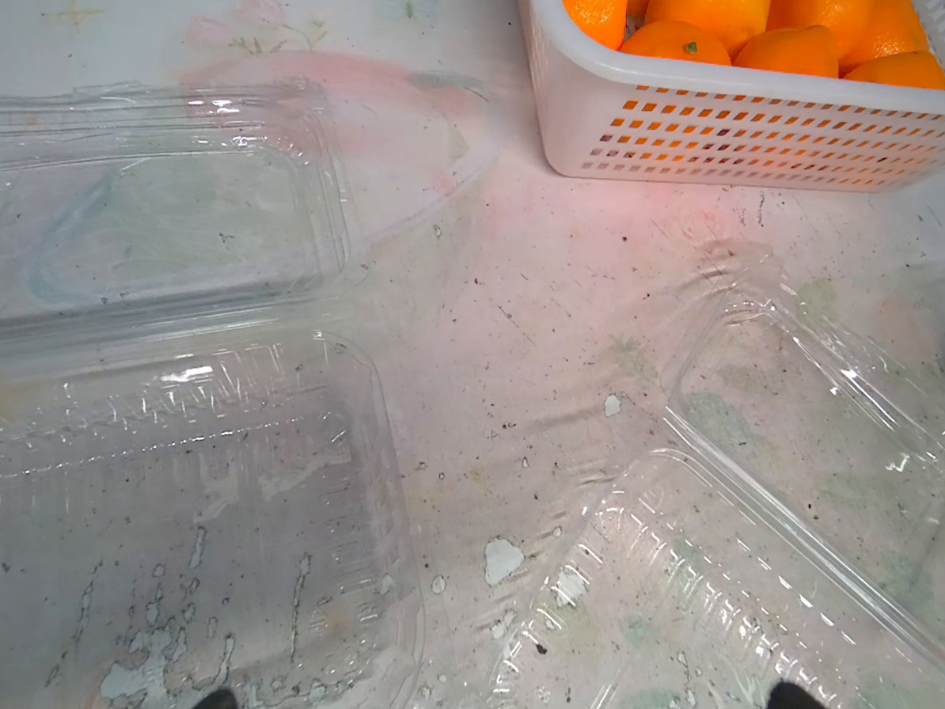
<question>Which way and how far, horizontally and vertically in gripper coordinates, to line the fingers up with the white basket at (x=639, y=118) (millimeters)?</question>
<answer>The sideways and vertical offset from the gripper's axis to the white basket at (x=639, y=118) is 69 millimeters right and 81 millimeters up.</answer>
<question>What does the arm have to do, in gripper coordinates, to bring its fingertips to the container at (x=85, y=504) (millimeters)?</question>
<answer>In the tool frame, the offset from the fingertips to the container at (x=85, y=504) is 177 millimeters left, 55 millimeters down and 119 millimeters forward.</answer>
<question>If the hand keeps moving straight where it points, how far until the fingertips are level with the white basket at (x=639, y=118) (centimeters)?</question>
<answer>23.8 centimeters along the approach axis.</answer>
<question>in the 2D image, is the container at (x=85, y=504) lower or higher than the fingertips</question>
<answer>The container at (x=85, y=504) is higher in the 2D image.</answer>
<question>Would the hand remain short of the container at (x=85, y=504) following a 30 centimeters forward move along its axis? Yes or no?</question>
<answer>no</answer>
